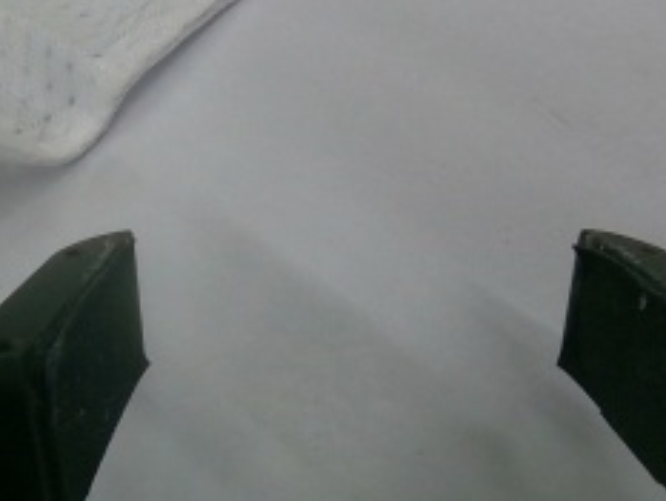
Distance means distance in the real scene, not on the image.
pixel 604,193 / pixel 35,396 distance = 12 cm
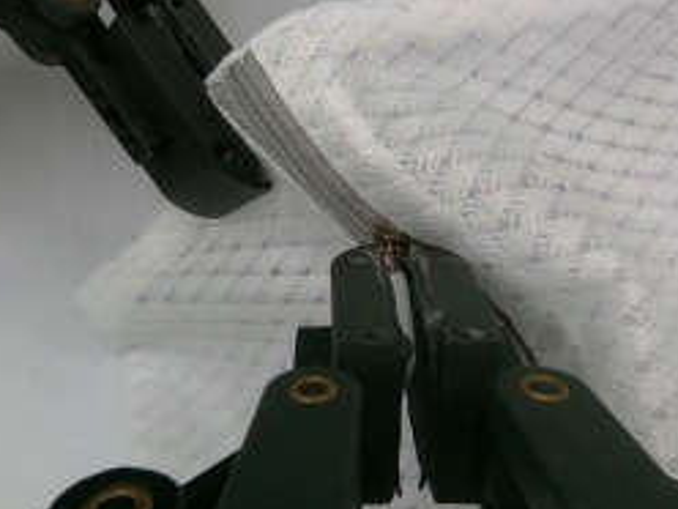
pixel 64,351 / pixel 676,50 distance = 18 cm
